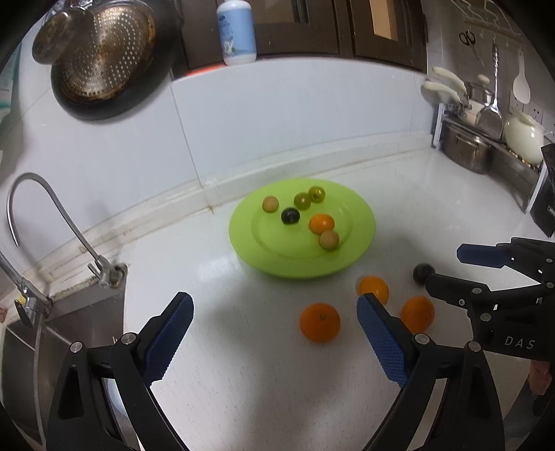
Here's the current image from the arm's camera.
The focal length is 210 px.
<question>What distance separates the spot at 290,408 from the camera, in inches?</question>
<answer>It's roughly 6 inches from the lens.</answer>
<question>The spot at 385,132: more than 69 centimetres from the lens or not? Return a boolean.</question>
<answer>false</answer>
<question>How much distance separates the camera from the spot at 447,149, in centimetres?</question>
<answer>The camera is 46 centimetres from the spot at 447,149.</answer>
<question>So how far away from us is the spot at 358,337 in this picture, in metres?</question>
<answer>Close to 0.19 metres.</answer>
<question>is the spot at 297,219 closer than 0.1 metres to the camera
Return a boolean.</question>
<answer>false</answer>
